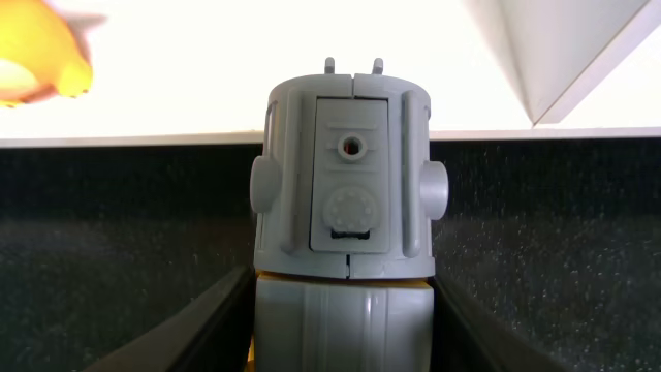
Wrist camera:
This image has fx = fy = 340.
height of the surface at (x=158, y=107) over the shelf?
0.000 m.
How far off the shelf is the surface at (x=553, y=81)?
0.020 m.
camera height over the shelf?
0.159 m.
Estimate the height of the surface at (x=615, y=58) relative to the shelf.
0.048 m.
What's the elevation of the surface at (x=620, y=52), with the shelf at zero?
0.051 m.
